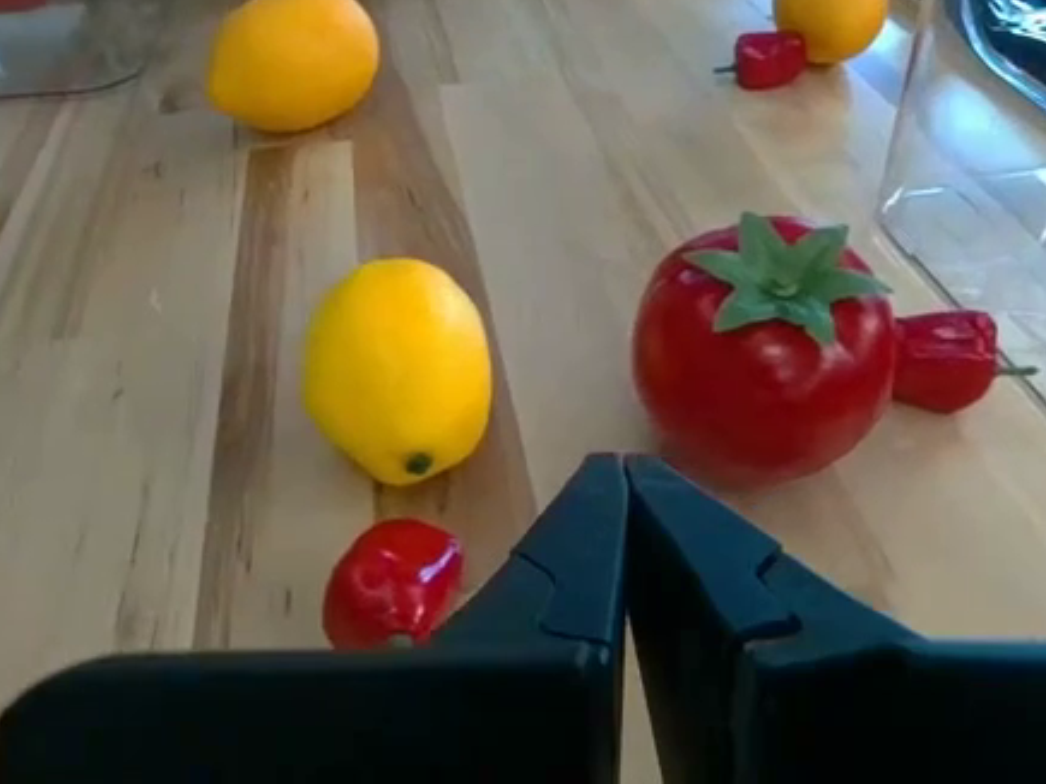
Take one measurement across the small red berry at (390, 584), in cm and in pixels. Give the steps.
True size ~ 3.0 cm
Endpoints: (328, 584), (460, 584)
Apparent size = 460 - 328 = 132 px
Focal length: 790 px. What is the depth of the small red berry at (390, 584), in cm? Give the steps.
Depth = focal length * true size / apparent size = 790 * 3.0 / 132 = 18.0 cm
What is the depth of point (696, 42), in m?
0.442
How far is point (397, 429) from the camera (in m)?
0.196
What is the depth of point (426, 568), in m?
0.182
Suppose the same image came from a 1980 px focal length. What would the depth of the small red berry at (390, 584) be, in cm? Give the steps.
Depth = focal length * true size / apparent size = 1980 * 3.0 / 132 = 45.0 cm
